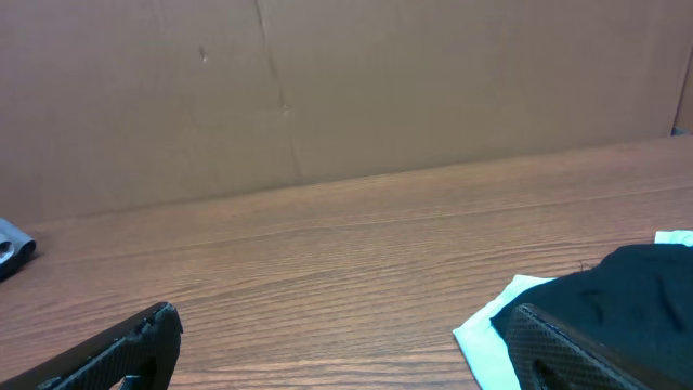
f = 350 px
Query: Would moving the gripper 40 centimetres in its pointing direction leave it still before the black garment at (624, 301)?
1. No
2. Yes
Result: 1. No
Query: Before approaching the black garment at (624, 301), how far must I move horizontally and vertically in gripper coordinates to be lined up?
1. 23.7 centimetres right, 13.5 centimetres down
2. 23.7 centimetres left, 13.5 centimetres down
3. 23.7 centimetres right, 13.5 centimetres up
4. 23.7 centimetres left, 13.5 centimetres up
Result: 1. 23.7 centimetres right, 13.5 centimetres down
